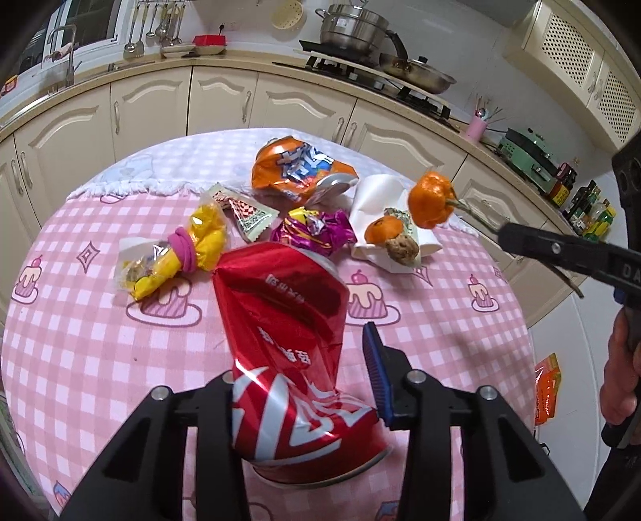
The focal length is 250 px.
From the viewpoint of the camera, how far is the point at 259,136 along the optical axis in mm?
334

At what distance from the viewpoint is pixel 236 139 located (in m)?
0.31

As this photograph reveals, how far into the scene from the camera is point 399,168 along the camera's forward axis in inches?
30.39

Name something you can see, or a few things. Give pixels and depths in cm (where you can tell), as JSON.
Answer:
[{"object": "pink checked tablecloth", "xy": [80, 361]}, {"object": "crumpled red can", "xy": [289, 353], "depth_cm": 8.7}]

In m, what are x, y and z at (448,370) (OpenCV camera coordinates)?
(0.098, 0.080, 0.163)

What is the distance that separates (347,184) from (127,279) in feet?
0.65

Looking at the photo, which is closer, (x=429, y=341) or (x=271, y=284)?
(x=271, y=284)

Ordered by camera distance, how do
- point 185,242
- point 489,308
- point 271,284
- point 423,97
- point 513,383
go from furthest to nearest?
point 423,97 > point 489,308 > point 513,383 > point 185,242 > point 271,284

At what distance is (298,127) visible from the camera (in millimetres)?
811

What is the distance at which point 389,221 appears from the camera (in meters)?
0.20

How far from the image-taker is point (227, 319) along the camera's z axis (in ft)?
0.25

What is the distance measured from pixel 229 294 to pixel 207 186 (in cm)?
18.5

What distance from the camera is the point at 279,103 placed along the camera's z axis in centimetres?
76.5

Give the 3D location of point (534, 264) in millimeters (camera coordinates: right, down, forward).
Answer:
(865, -16, 730)

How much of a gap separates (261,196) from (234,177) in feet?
0.15

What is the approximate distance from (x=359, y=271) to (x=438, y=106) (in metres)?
1.04

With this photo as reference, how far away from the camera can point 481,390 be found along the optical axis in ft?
0.21

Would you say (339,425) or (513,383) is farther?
(513,383)
